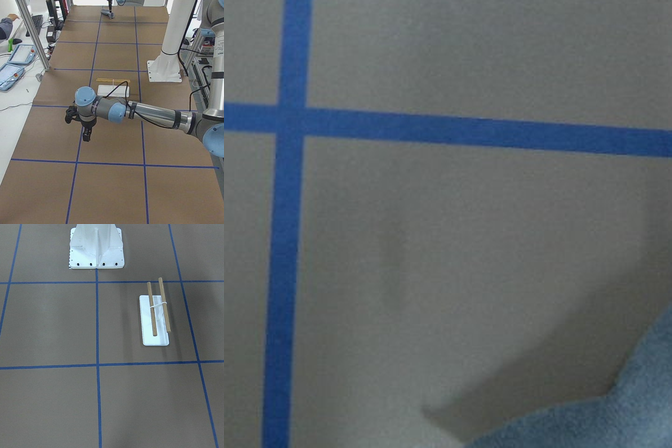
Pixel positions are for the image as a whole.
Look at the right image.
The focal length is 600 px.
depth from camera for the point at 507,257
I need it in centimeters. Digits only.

22.0

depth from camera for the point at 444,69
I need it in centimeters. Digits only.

21.8

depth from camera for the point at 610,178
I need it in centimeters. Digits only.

21.9

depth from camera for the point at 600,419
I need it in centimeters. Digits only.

20.0

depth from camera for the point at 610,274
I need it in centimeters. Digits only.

22.0

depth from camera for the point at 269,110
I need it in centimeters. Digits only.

21.9

